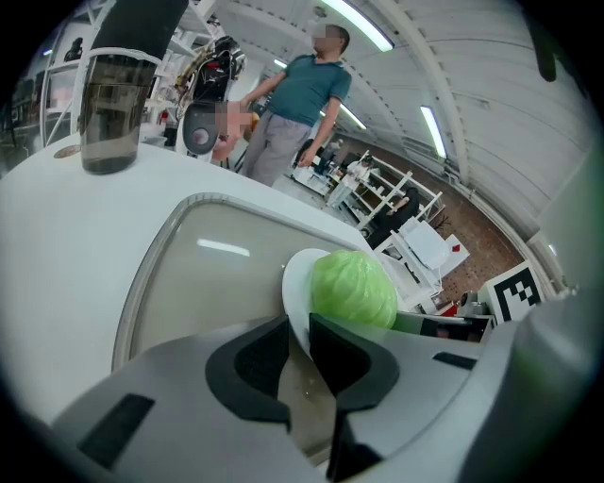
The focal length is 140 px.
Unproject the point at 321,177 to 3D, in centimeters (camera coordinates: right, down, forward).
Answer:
(46.3, -156.6, 326.9)

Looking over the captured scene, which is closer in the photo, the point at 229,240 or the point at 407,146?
the point at 229,240

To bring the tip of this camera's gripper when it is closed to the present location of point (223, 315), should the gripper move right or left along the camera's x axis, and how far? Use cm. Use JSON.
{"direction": "left", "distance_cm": 6.1}

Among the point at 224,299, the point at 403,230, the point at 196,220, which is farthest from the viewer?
the point at 403,230

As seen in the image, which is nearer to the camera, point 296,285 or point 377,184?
point 296,285

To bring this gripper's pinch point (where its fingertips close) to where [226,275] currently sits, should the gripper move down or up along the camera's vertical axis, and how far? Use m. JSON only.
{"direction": "up", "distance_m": 0.027}

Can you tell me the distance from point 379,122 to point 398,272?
440.1 centimetres

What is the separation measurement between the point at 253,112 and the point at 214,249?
7.617 ft

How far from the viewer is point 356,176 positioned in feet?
9.37

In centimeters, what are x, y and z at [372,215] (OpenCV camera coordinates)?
(170.6, -65.0, 323.9)

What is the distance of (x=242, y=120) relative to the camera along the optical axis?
4.711 feet

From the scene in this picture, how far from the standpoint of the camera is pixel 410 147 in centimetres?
282.2

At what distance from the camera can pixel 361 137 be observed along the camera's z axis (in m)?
4.51

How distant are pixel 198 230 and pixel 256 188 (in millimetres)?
160

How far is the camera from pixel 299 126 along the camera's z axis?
0.77m

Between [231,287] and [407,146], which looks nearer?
[231,287]

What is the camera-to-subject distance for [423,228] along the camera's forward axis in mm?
1010

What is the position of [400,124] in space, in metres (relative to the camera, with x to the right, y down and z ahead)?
(2.447, -2.925, 2.517)

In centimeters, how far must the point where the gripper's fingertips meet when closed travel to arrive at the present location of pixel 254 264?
6.4

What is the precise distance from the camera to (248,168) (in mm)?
1003

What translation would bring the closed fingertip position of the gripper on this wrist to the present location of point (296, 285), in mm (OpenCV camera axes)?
(-13, -13, 20)

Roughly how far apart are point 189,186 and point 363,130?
6226mm

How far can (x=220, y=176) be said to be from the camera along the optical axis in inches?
8.02

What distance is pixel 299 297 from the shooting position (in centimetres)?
12.4

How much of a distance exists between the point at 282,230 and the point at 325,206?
10.339 ft

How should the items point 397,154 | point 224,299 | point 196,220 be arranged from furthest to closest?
point 397,154 > point 196,220 > point 224,299

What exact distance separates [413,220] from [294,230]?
177.4 cm
